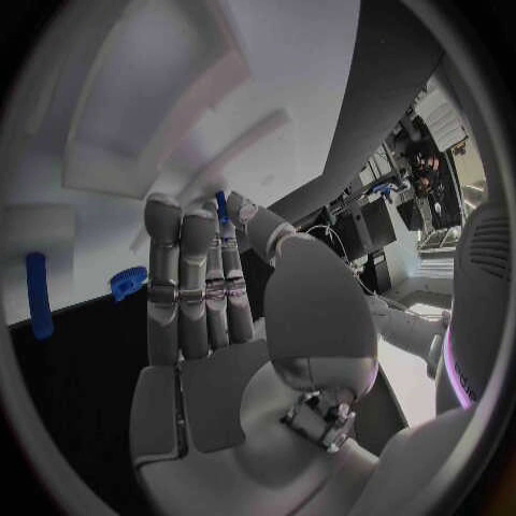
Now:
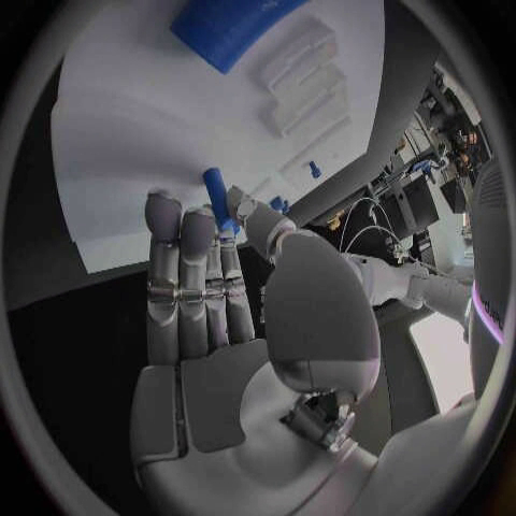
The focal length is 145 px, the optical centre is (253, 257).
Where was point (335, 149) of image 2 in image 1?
[273, 166]
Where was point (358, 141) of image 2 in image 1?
[312, 155]
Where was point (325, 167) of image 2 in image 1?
[259, 190]
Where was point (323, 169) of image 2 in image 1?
[256, 193]
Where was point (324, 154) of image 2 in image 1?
[250, 173]
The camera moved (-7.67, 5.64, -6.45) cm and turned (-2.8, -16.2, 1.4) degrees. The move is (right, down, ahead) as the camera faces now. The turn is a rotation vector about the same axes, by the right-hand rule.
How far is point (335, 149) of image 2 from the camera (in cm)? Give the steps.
Same point in image 1: (273, 166)
Lens distortion: too large to triangulate
Estimated depth ≈ 18.4 cm
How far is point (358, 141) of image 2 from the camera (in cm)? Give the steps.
Same point in image 1: (312, 155)
Lens distortion: too large to triangulate
Estimated depth ≈ 18.0 cm
